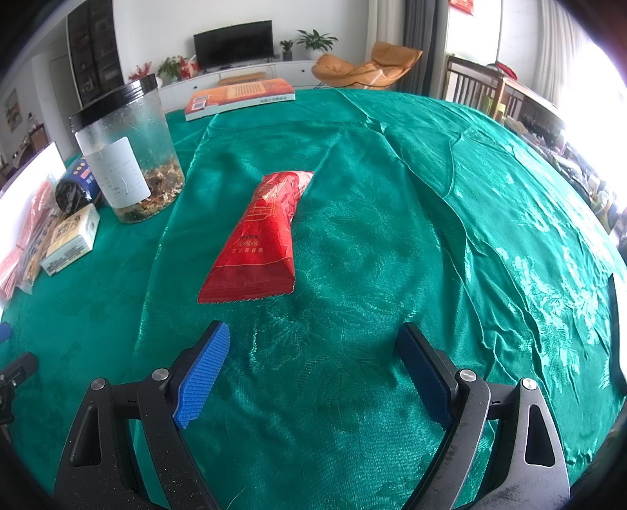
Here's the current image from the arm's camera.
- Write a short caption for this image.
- A gripper approaches a red packet on a cloth-covered table.
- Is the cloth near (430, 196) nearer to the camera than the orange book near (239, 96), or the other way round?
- the cloth
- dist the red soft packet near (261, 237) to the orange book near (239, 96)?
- around 15.2 in
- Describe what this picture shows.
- A gripper's two jaws reach over a table covered in cloth, with a red packet in the middle, a clear jar and other items to the left, and a living room with a television and a tan chair behind.
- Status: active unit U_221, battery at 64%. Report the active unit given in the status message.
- U_221
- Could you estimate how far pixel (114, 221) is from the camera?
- around 7.0 in
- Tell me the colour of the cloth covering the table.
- The cloth is green.
